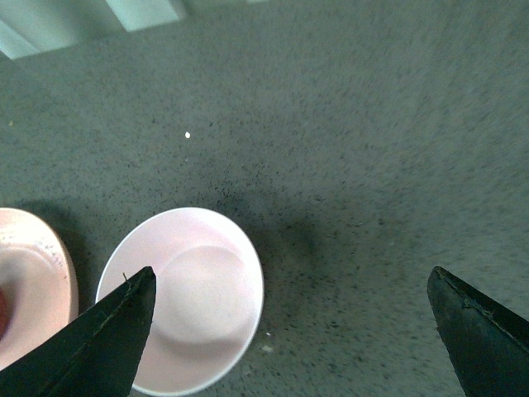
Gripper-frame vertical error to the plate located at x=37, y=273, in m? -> 0.132 m down
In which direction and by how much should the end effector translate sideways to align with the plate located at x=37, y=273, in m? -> 0.213 m left
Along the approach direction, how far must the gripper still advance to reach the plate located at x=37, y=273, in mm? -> About 145 mm
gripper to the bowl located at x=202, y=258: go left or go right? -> Left
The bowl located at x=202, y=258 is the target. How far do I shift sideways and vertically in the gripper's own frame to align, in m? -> 0.058 m left / 0.101 m down
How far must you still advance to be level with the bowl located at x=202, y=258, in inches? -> About 5.1 in
